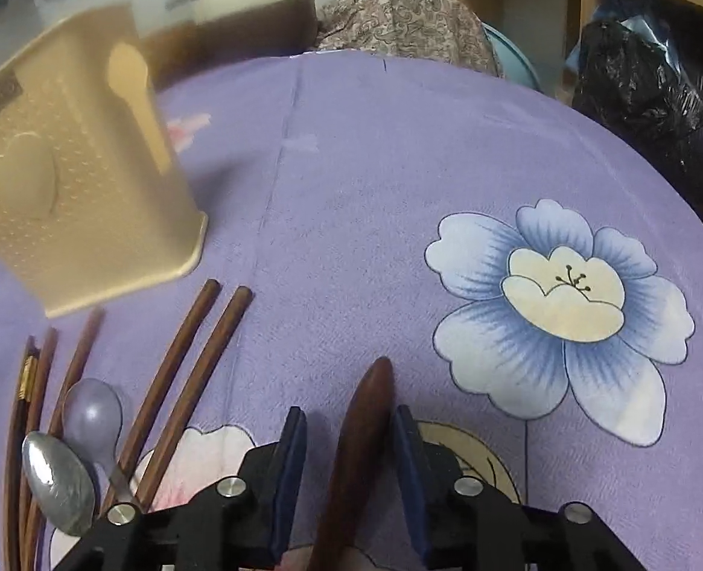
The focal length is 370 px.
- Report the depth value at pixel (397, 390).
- 5.2 inches
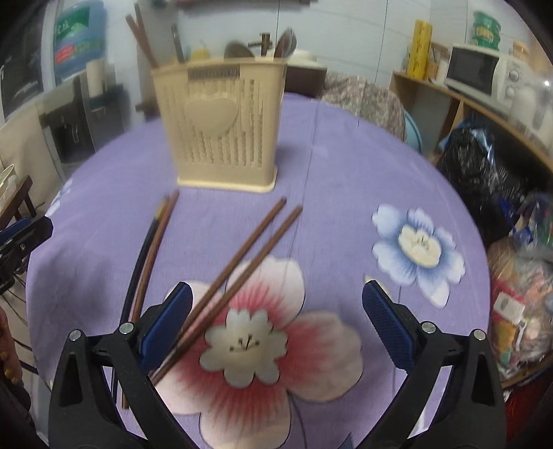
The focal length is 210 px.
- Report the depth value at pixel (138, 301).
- 5.7 inches
